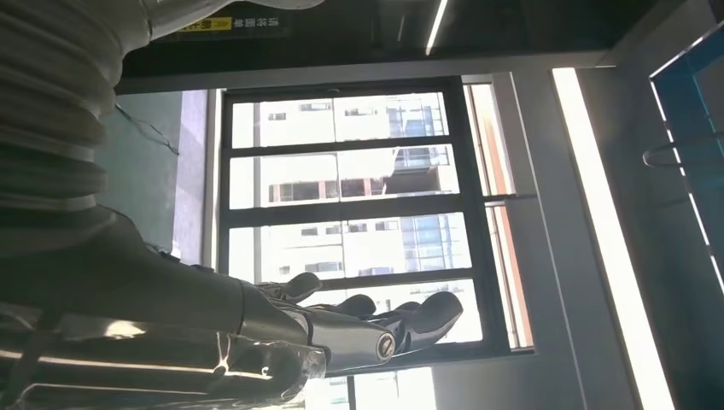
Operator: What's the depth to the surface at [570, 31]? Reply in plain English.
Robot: About 0.50 m from the camera.
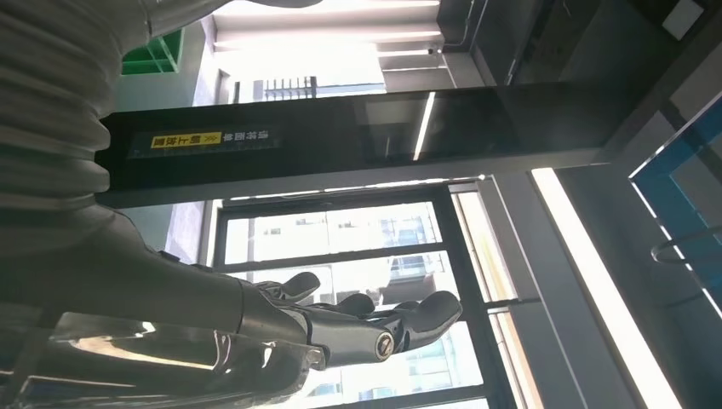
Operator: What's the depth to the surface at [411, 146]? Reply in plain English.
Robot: About 0.48 m from the camera.
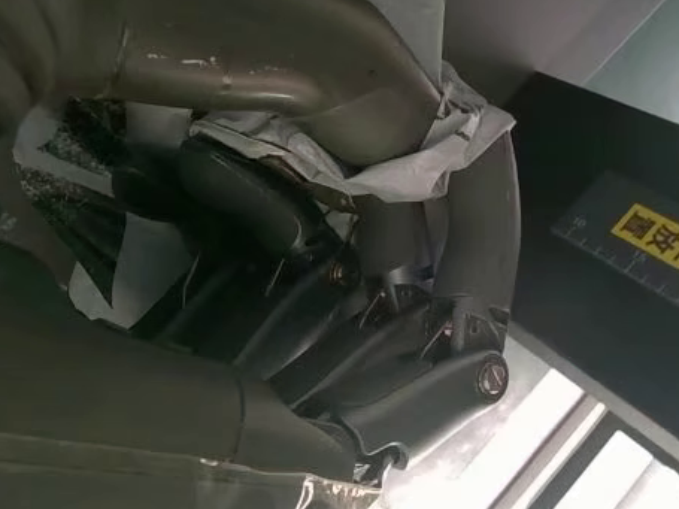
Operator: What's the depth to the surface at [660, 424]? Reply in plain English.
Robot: About 0.24 m from the camera.
